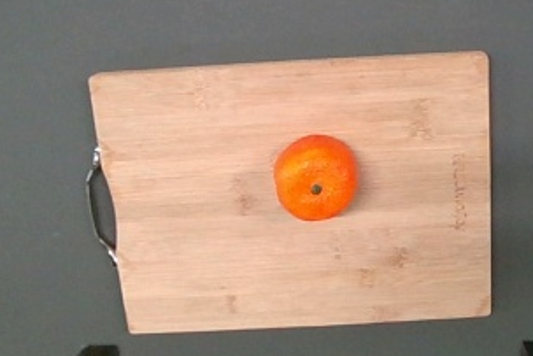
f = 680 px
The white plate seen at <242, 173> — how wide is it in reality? I can't find the white plate in this picture.
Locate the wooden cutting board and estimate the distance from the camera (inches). <206, 248>, 23.4 in
